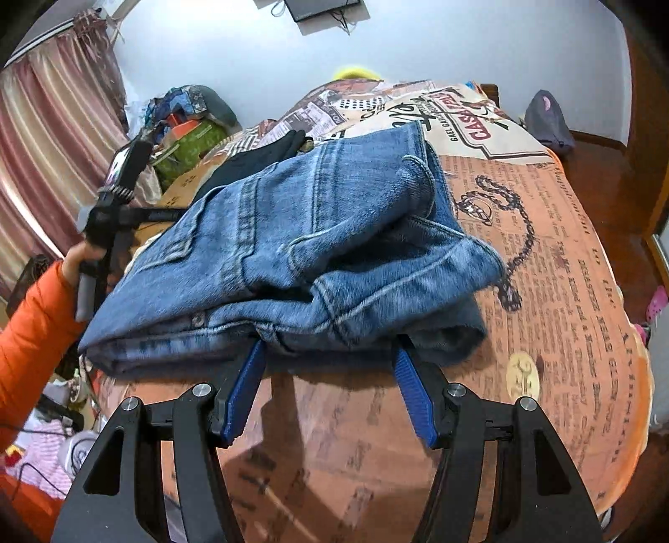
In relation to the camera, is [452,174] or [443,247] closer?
[443,247]

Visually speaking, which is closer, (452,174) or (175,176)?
(452,174)

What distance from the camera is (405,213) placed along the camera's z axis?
0.11 metres

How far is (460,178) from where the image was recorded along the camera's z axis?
0.928 feet

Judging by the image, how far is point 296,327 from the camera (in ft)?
0.34

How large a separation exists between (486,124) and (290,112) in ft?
1.99

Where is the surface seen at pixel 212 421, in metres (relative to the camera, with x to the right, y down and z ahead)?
(-0.034, 0.043, 0.062)

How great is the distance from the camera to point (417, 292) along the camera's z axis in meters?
0.10

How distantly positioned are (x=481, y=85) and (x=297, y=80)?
1.10 meters

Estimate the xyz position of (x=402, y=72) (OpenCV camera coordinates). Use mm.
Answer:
(434, -1185, 1090)

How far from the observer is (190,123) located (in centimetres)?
131.3

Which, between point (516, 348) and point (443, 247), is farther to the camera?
point (516, 348)

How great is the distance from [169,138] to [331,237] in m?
1.76

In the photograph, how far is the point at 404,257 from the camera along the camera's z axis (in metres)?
0.11

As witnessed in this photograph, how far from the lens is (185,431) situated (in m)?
0.05

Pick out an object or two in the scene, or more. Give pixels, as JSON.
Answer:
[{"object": "printed bedspread", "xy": [564, 293]}, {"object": "wooden floor", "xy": [606, 175]}]

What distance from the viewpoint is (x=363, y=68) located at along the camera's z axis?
3.686 feet
